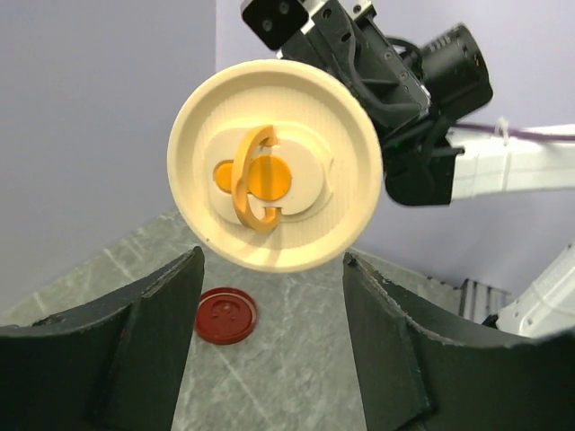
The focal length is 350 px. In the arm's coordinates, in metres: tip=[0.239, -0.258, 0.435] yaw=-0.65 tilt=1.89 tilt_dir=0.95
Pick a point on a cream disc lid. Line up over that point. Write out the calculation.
Cream disc lid: pixel (276, 166)
Where the gripper would land: below the picture
Offset right in the picture: about -0.002 m
Offset up in the picture: about 0.049 m
Picture right, in the arm's axes = (cos(yaw), sin(yaw)) = (cos(-0.65), sin(-0.65)) = (0.796, -0.605)
Picture up, in the arm's axes = (-sin(yaw), cos(yaw)) = (0.605, 0.796)
Move = offset right * picture right + offset up * picture up = -0.002 * (0.796, -0.605) + 0.049 * (0.605, 0.796) = (0.028, 0.040) m
New position = tip + move = (0.239, -0.258) + (0.028, 0.040) = (0.267, -0.218) m
Distance to move = sqrt(0.028^2 + 0.040^2) = 0.049 m
Lined up already (within 0.02 m)? 0.049 >= 0.02, so no
